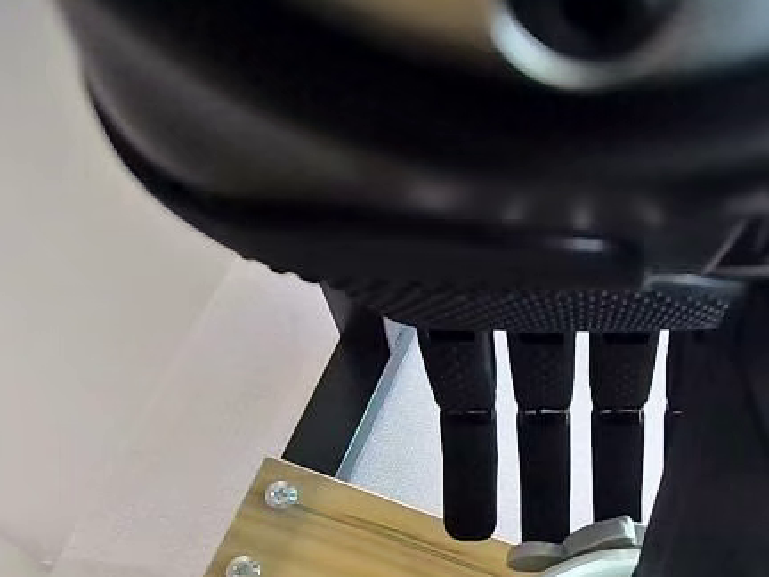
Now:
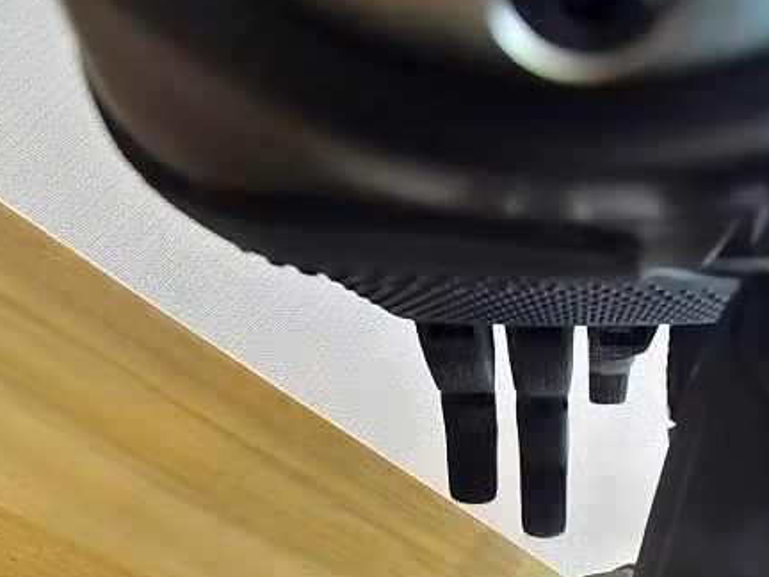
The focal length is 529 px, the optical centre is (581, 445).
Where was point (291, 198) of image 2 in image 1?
on the gripper
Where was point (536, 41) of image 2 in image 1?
moved
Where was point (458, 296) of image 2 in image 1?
on the gripper
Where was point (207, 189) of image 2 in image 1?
on the gripper
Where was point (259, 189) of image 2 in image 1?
on the gripper
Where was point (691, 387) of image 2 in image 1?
on the gripper
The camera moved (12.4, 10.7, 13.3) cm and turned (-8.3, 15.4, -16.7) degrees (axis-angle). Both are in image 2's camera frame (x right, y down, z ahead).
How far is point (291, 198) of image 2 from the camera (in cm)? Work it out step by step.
Match in image 1: it moves with the camera, so can't triangulate
Depth by eye ~ 5.0 cm
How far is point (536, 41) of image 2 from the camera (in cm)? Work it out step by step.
Match in image 1: it moved, so can't triangulate
Depth by eye ~ 4.0 cm
